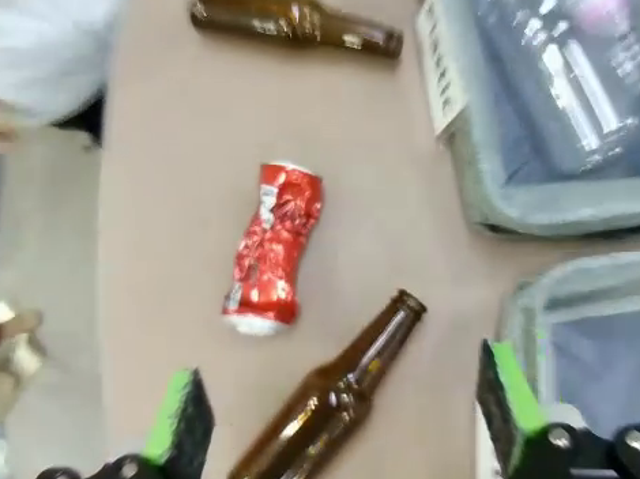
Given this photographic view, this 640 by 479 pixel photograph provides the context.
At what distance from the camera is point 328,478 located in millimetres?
353

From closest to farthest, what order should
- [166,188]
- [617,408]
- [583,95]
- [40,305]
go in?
[617,408] → [583,95] → [166,188] → [40,305]

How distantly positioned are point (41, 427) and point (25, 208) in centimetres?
79.4

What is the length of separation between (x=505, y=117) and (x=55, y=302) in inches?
61.88

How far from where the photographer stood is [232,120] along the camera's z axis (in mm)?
428

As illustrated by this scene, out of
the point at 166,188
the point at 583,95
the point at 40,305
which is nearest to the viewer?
the point at 583,95

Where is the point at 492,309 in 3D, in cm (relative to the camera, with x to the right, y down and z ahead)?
(13.1, 5.3, 35.8)

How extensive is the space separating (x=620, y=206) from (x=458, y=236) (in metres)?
0.133

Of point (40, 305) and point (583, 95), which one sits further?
point (40, 305)

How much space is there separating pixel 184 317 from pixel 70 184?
144.1 cm

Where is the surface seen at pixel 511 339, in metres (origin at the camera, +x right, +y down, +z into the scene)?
(0.135, 0.070, 0.326)

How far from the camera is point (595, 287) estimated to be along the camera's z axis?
299 mm

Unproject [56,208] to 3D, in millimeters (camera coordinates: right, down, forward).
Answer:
(-932, -108, 1579)

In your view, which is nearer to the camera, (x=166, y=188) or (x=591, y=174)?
(x=591, y=174)

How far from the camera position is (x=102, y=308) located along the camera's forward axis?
41.5 centimetres

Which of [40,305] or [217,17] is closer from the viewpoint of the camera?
[217,17]

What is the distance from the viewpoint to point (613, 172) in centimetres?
35.1

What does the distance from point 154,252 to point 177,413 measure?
0.319 meters

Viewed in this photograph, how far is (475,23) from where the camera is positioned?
39.8 centimetres

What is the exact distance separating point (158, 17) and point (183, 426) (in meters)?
0.474

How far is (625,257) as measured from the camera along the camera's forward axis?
0.899 feet

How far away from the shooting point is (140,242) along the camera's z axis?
420 millimetres

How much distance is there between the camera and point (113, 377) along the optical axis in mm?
400
